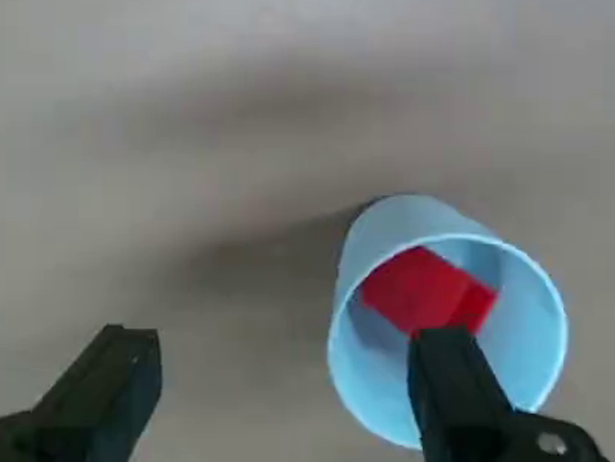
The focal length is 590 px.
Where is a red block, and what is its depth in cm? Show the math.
Pixel: (426, 290)
Endpoints: (403, 332), (448, 262)
Apparent size = sqrt((448 - 403)^2 + (332 - 262)^2) = 83 px
True size: about 3.0 cm
Distance from the camera = focal length * true size / apparent size = 590 * 3.0 / 83 = 21.3 cm
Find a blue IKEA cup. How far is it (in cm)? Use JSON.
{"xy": [526, 337], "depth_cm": 20.6}
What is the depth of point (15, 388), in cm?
26.9
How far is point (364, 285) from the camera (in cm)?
22.7
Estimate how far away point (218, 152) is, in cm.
25.2
